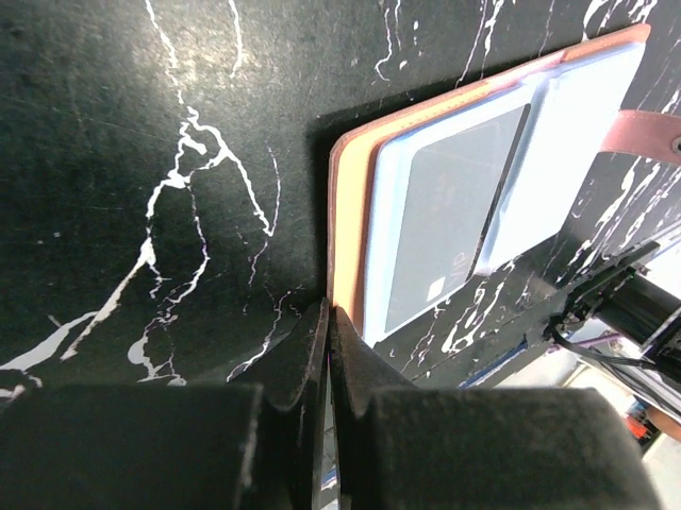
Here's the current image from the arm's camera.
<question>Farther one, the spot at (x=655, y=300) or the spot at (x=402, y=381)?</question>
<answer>spot at (x=655, y=300)</answer>
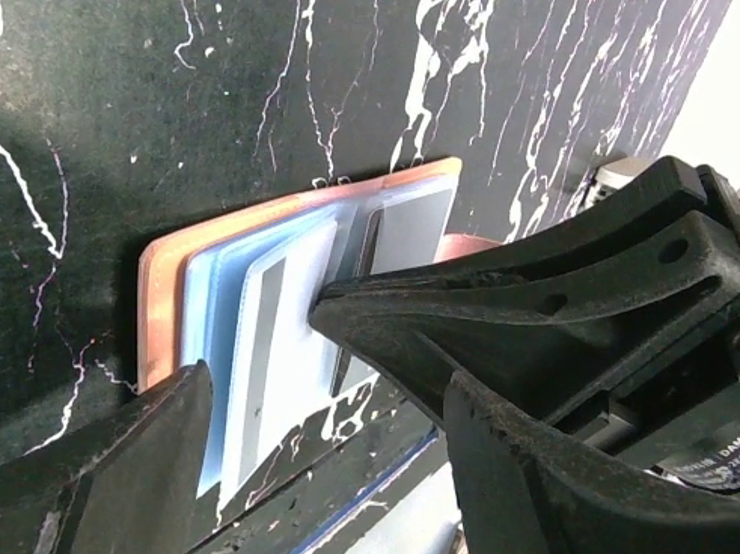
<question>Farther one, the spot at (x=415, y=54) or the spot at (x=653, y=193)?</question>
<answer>spot at (x=415, y=54)</answer>
